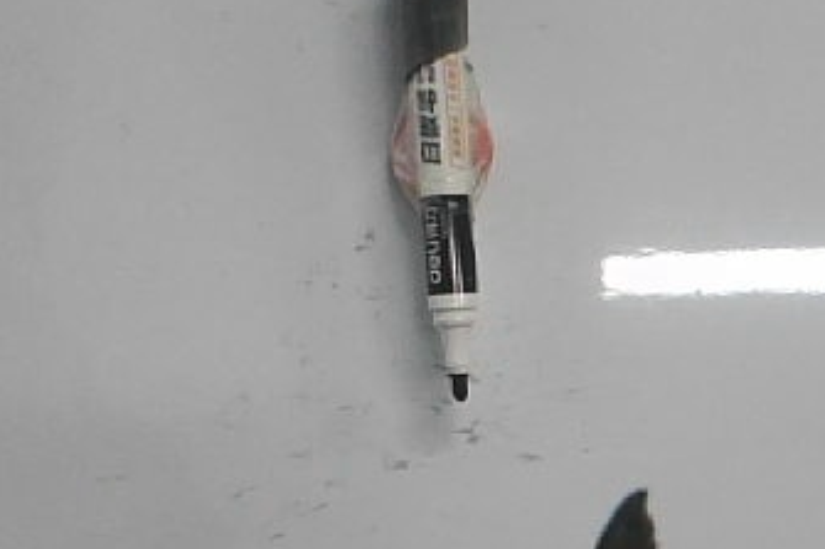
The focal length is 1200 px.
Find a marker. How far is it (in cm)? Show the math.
Pixel: (444, 148)
Opposite edges: (392, 150), (491, 150)
Apparent size = 491 − 392 = 99 px
Physical size ≈ 2.8 cm
Distance from the camera = focal length × physical size / apparent size = 1200 × 2.8 / 99 = 33.9 cm
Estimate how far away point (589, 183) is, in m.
0.365
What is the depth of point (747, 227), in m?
0.368
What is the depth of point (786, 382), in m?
0.370
